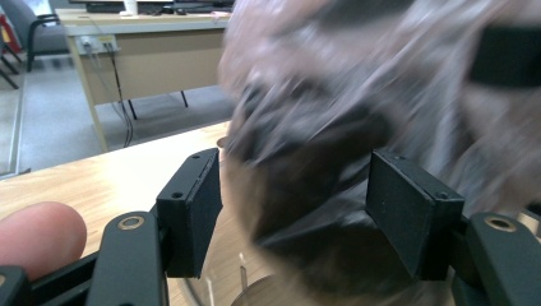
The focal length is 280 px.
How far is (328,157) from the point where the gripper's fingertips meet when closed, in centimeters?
2.8

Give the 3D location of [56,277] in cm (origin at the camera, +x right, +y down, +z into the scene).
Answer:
(-4.7, 2.7, 6.1)

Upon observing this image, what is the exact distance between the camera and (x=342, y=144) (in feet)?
0.435

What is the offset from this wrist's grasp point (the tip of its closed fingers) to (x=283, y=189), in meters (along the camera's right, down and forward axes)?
(-0.003, 0.010, 0.024)

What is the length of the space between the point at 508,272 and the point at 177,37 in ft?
5.659

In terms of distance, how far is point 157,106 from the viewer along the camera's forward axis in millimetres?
2278

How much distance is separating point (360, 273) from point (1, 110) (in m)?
2.841

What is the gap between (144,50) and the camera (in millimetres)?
1461

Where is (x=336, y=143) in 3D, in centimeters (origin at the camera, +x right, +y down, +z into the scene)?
(3.1, -0.5, 13.2)

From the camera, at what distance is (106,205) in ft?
1.247

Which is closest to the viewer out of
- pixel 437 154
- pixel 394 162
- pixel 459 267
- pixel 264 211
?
pixel 459 267

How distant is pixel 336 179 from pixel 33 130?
2.341 m

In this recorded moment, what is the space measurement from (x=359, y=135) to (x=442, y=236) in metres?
0.069

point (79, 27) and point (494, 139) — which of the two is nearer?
point (494, 139)

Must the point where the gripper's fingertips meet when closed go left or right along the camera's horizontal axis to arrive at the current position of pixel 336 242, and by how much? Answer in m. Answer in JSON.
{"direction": "right", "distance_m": 0.022}

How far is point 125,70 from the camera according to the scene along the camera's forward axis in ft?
4.751

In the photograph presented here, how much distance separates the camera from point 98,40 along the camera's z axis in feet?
4.299

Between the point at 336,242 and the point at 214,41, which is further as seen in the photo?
the point at 214,41

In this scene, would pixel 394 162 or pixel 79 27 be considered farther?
pixel 79 27

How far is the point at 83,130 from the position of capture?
6.114 feet

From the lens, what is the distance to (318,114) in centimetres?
13.6

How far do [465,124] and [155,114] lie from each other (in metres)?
2.271

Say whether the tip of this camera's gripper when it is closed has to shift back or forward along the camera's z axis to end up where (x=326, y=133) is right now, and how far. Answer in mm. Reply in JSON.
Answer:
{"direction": "forward", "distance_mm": 19}

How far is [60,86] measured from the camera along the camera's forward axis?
8.376 ft

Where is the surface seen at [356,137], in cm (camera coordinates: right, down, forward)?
(4.1, -0.8, 13.2)

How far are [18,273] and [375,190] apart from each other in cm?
9.6

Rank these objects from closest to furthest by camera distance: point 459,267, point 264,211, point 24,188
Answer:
point 459,267 → point 264,211 → point 24,188
